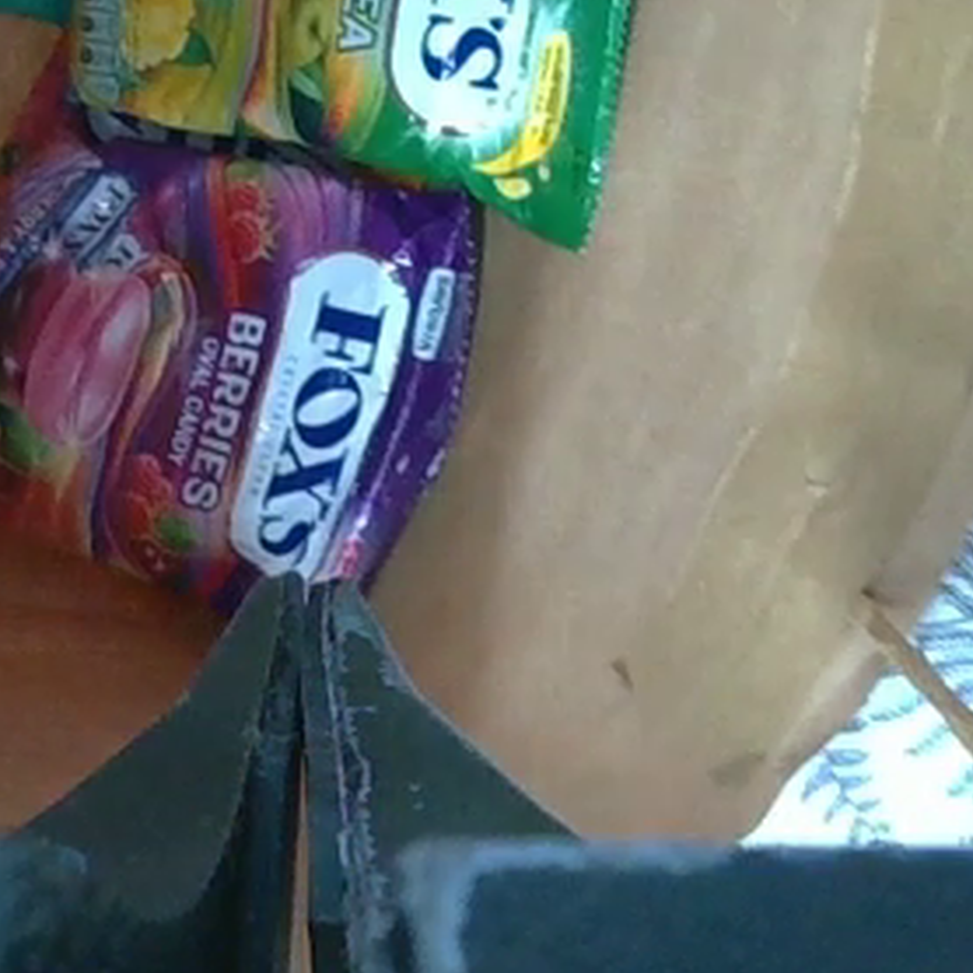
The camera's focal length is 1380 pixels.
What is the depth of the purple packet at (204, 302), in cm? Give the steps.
True size ~ 12.1 cm
Endpoints: (104, 559), (261, 158)
Apparent size = sqrt((261 - 104)**2 + (559 - 158)**2) = 431 px
Distance = focal length * true size / apparent size = 1380 * 12.1 / 431 = 38.7 cm
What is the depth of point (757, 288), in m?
0.263
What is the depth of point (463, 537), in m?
0.338
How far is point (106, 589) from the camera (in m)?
0.405
